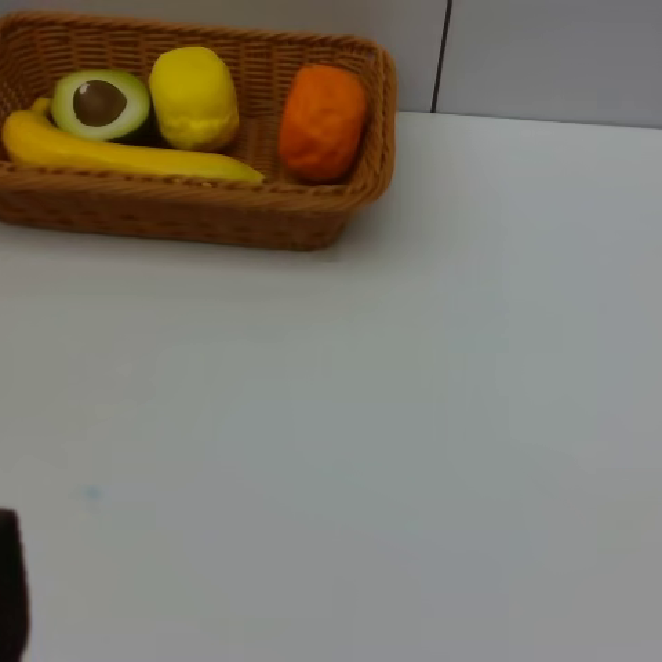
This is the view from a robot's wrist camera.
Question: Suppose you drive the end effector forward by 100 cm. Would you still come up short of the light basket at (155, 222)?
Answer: No.

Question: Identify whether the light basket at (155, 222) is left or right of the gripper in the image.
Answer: Left.

